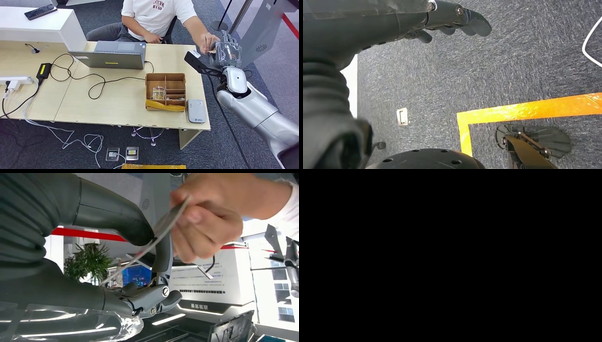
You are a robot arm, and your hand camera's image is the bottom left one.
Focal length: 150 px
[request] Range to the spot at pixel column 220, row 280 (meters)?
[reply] It's about 4.20m away.
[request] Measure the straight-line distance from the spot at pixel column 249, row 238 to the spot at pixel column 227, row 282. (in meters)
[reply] Estimated: 1.65m.
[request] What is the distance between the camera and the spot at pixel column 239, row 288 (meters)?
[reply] Somewhere near 3.79m.
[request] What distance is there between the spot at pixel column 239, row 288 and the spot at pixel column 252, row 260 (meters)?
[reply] It comes to 1.11m.
